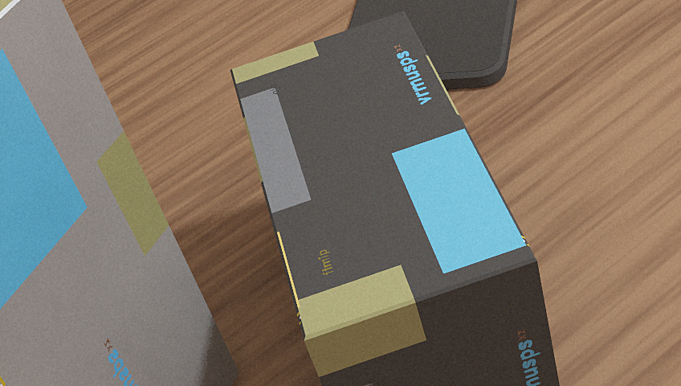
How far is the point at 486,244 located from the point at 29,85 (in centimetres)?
12.2

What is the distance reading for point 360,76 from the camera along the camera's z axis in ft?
1.186

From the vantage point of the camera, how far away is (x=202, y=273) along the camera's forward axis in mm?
415

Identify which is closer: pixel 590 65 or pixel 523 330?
pixel 523 330

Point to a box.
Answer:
(391, 219)

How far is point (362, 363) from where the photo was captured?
11.68 inches

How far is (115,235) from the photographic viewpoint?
0.310 m

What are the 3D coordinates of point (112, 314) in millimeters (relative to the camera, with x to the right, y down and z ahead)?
(-63, 34, 314)

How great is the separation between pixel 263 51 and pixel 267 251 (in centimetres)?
12.9

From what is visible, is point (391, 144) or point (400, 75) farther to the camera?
point (400, 75)

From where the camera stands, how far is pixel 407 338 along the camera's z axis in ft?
0.965

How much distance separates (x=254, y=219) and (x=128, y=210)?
12.0cm

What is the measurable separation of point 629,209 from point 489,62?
0.314 ft

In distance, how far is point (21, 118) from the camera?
0.273 m

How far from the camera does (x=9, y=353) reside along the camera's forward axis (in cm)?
28.2

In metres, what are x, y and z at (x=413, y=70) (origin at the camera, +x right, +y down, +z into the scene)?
(0.023, -0.039, 0.357)

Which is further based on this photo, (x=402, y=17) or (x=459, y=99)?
(x=459, y=99)

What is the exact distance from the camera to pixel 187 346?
34.7cm
